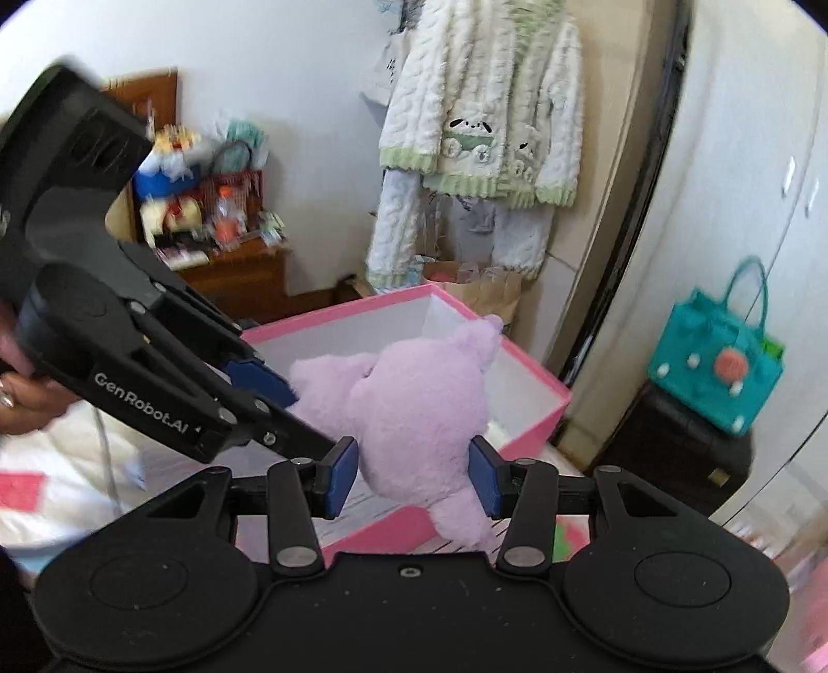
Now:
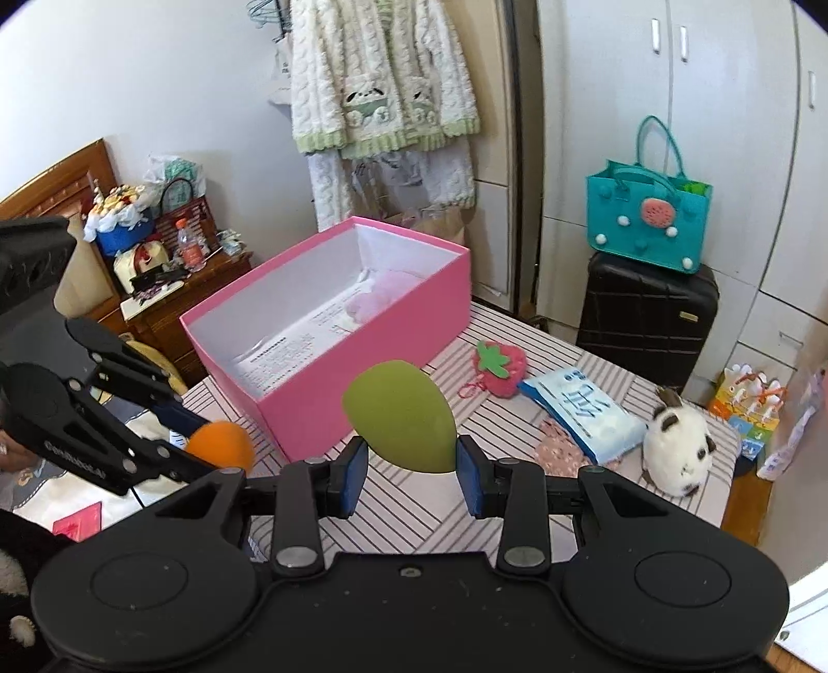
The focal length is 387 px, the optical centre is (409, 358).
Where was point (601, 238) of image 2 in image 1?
[663, 370]
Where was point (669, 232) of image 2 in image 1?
[734, 387]
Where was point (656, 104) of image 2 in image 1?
[763, 247]
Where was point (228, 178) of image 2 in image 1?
[291, 160]
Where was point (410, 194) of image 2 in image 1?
[473, 243]
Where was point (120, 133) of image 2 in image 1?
[200, 70]
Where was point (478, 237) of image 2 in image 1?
[528, 310]
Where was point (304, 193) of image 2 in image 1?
[363, 203]
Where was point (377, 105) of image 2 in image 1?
[480, 141]
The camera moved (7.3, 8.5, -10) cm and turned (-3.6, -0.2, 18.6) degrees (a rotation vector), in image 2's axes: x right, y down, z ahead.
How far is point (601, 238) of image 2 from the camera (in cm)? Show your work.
Same point in image 1: (663, 370)
Lens distortion: too large to triangulate
Estimated depth ≈ 79.6 cm
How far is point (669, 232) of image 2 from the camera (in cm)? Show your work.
Same point in image 1: (734, 387)
Lens distortion: too large to triangulate
Estimated depth ≈ 66.5 cm
